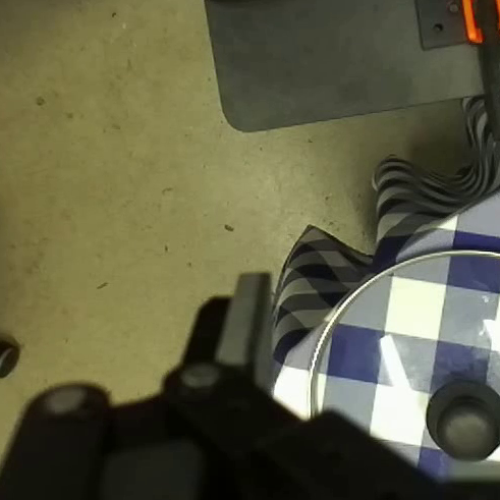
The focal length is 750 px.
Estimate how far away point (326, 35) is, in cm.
59.0
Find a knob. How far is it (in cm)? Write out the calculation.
Position in the image: (467, 420)
Opposite edges: (438, 390), (496, 448)
Span in the image = √((496 - 438)² + (448 - 390)²) = 82 px
Real span ≈ 6.2 cm
Depth = focal length × real span / span in the image = 750 × 6.2 / 82 = 56.7 cm
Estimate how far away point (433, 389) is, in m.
0.59
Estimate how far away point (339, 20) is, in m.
0.58
